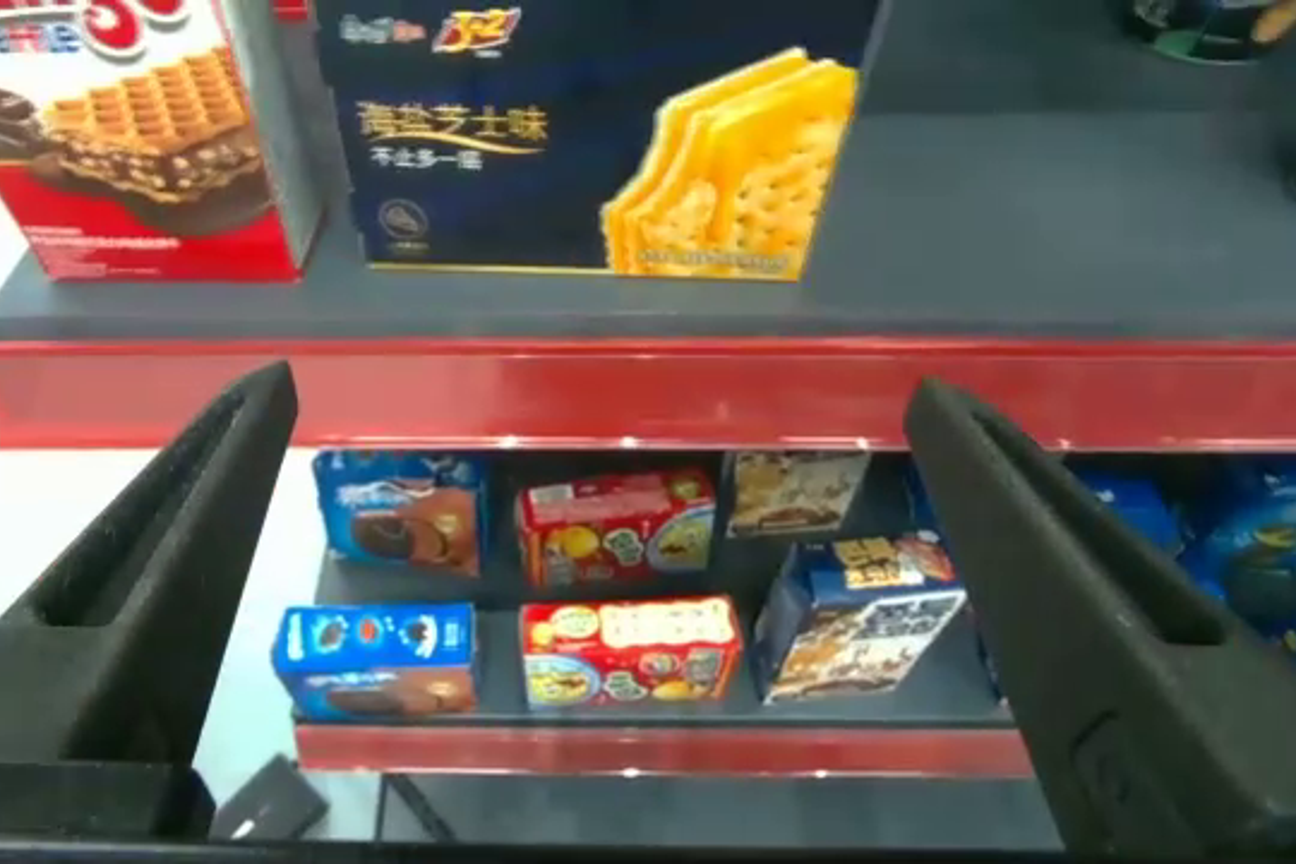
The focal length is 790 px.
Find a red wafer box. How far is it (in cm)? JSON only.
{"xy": [150, 190], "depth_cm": 25.9}
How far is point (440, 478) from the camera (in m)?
0.602
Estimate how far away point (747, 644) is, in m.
0.602
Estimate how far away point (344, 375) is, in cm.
27.6
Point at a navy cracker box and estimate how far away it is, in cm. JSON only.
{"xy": [598, 135], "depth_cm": 24.1}
